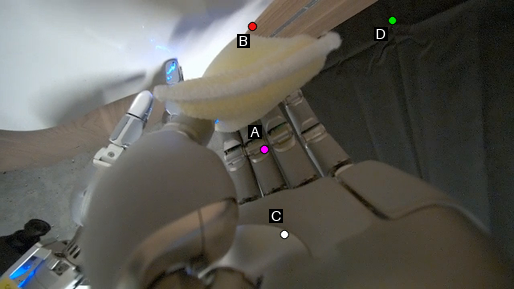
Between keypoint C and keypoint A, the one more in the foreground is keypoint C.
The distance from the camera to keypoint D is 37.6 centimeters.
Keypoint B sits 22.3 centimeters from the camera.
